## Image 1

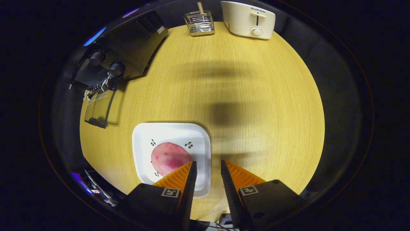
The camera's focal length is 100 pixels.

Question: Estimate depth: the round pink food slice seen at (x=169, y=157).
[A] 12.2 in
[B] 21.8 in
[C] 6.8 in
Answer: [C]

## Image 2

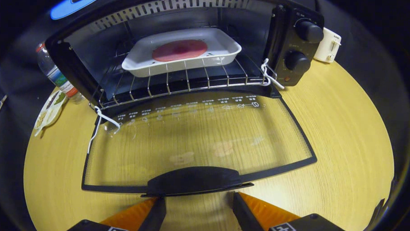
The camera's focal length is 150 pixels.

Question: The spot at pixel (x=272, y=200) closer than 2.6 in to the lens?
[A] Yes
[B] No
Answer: [B]

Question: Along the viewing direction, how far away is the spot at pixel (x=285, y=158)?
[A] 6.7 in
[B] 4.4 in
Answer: [A]

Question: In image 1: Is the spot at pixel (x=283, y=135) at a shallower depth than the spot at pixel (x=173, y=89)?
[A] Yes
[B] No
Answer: [A]

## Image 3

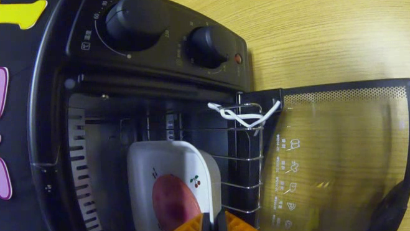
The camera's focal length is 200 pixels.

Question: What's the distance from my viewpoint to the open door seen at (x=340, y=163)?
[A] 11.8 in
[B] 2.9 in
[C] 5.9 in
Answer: [C]

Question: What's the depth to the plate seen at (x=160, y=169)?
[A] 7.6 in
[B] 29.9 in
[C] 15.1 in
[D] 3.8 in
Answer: [A]

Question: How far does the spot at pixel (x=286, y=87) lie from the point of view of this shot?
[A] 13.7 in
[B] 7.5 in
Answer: [B]

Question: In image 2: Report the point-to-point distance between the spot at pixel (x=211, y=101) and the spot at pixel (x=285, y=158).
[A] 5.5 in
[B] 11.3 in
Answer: [A]

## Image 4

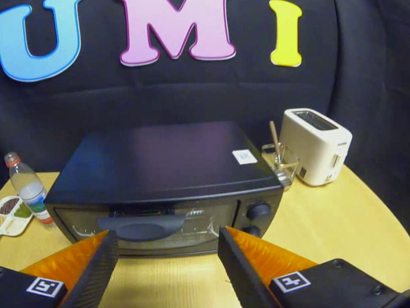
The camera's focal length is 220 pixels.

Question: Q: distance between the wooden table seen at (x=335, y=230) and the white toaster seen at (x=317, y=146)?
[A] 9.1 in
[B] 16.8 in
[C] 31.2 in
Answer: [A]

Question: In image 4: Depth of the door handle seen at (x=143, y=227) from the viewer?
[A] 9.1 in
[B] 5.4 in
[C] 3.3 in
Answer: [A]

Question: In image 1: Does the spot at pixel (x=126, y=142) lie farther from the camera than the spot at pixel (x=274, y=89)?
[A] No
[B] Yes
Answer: [B]

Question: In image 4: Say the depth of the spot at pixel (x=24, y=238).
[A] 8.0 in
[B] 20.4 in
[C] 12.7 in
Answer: [C]

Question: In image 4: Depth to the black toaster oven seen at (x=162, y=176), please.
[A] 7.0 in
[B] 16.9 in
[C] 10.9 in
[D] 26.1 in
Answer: [C]

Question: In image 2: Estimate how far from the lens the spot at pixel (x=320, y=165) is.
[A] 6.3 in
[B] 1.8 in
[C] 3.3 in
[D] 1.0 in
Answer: [A]

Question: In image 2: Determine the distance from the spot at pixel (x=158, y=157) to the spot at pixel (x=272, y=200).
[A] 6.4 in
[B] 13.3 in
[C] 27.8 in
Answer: [A]

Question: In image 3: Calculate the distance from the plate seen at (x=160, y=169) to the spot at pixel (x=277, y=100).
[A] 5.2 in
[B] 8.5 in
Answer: [A]

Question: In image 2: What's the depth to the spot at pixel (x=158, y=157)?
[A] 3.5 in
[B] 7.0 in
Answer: [B]

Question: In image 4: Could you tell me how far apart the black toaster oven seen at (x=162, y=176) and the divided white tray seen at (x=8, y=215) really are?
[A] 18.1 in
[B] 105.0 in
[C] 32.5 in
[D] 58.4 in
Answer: [A]

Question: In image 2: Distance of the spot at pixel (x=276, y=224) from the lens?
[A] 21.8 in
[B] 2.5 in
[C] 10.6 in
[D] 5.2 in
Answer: [B]

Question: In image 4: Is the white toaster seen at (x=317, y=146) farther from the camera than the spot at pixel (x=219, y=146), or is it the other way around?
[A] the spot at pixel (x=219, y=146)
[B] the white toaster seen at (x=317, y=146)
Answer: [B]

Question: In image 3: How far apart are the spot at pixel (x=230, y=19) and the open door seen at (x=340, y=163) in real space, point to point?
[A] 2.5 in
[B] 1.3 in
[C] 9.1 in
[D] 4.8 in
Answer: [C]

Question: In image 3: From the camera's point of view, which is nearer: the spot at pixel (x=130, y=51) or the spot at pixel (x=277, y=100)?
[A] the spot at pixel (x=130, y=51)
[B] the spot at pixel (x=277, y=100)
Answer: [A]

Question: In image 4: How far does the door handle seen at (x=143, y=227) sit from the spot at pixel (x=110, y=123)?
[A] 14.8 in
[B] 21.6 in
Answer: [B]

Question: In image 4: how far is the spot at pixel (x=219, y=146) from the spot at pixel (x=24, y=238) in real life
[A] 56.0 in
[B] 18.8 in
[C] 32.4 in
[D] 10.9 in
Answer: [B]

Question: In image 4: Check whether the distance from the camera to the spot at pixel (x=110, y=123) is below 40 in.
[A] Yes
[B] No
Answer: [A]

